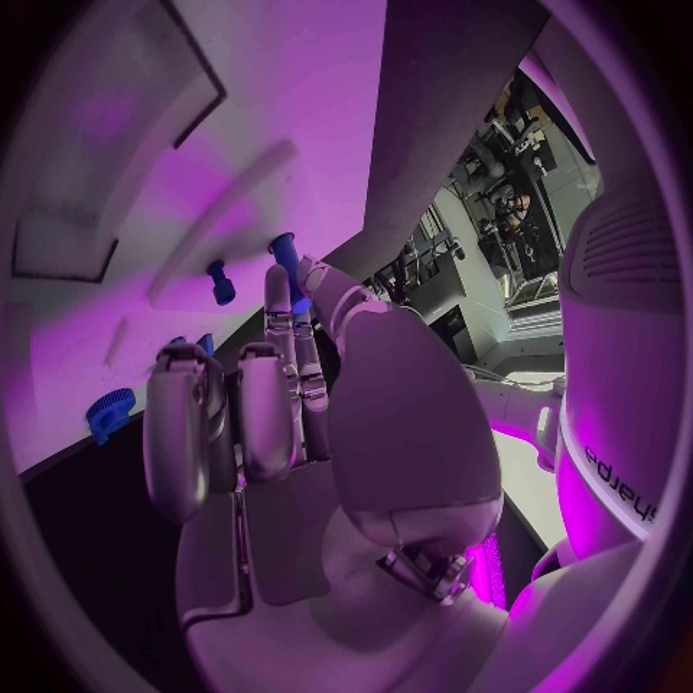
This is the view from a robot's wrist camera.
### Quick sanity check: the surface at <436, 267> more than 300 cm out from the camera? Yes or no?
No.

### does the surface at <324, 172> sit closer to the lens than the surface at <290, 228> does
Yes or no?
Yes.

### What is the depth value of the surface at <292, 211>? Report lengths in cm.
11.3 cm.

